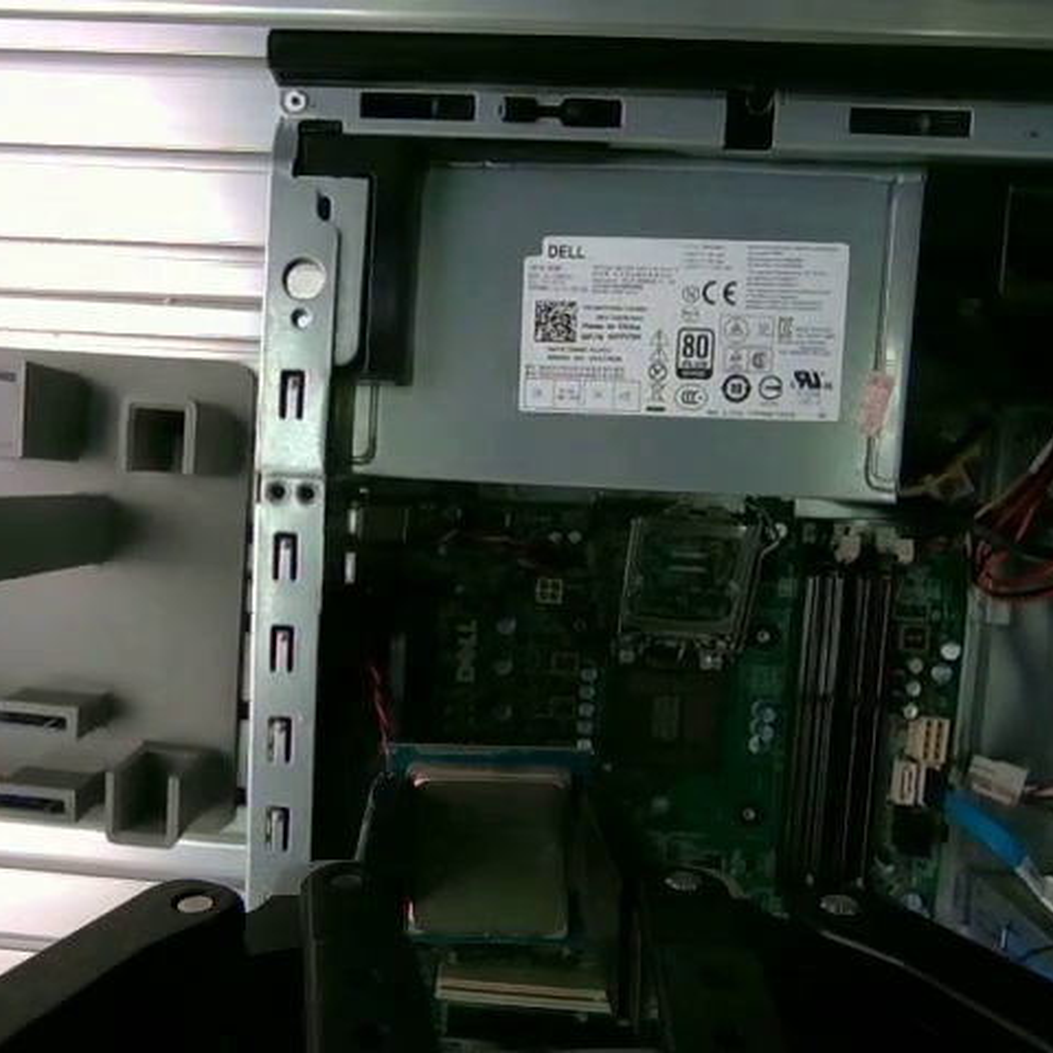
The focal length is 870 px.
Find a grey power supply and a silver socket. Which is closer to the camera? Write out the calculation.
Grey power supply: pixel (663, 330), depth ≈ 21.1 cm
Silver socket: pixel (696, 578), depth ≈ 35.5 cm
Comparison: 21.1 < 35.5
Closer: grey power supply
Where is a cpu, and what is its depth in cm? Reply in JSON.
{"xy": [485, 854], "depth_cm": 15.7}
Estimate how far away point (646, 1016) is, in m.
0.10
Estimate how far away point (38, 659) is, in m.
0.38
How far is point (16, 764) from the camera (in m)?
0.39
